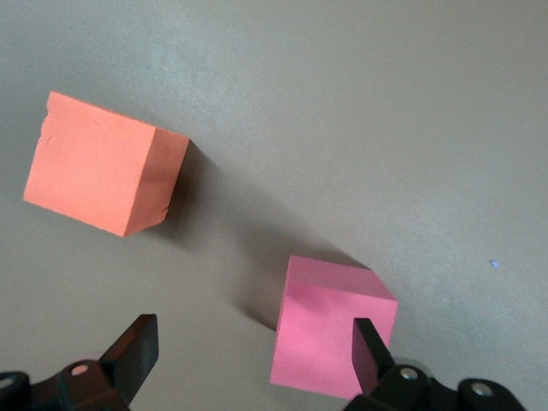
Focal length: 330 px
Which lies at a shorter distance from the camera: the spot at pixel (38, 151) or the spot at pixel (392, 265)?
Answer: The spot at pixel (38, 151).
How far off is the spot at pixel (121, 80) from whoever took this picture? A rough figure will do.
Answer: 23 cm.
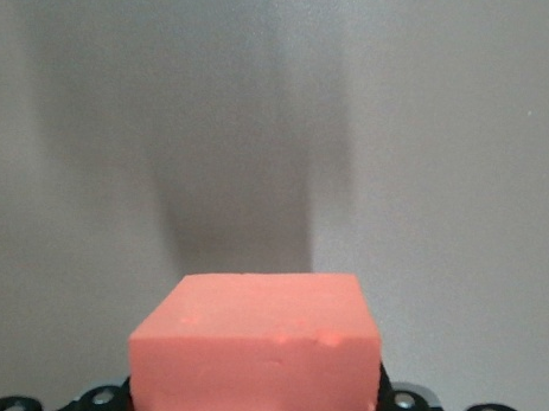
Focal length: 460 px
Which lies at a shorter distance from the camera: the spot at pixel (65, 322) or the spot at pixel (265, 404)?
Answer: The spot at pixel (265, 404).
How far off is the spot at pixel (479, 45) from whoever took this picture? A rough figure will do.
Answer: 22 cm.
